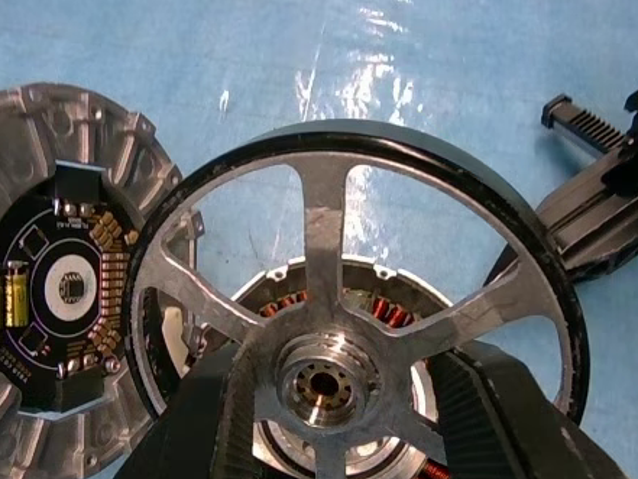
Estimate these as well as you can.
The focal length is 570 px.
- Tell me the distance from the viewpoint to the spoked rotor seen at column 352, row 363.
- Approximately 92 millimeters.
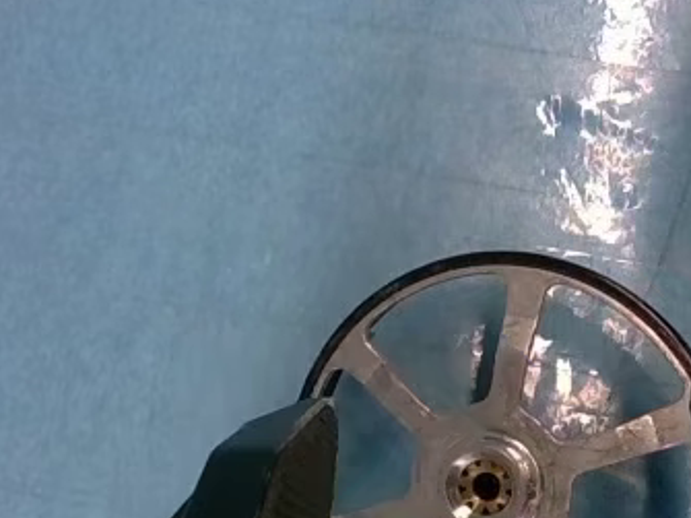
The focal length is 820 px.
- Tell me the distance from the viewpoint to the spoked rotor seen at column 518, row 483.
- Approximately 139 millimeters.
